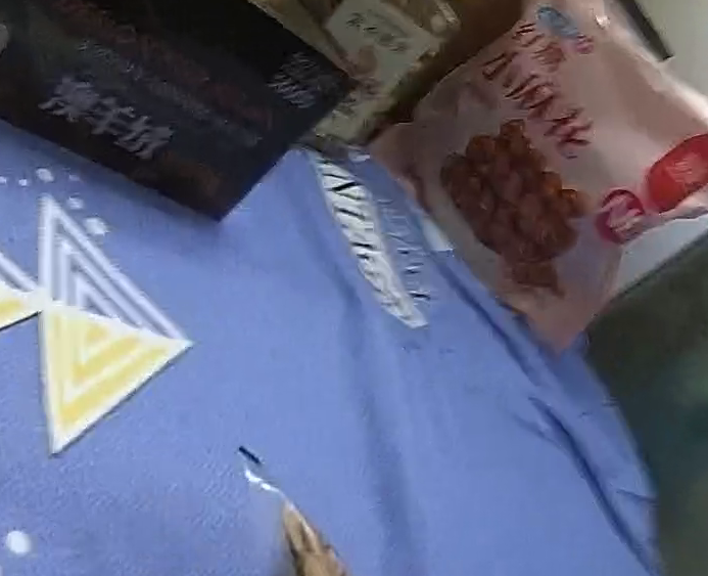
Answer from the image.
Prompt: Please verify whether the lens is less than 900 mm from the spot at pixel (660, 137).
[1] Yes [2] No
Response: [1]

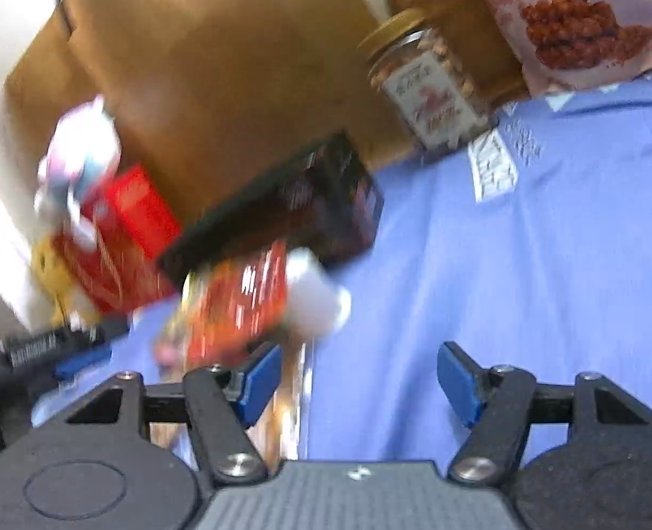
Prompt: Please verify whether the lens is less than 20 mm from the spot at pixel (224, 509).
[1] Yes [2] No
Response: [2]

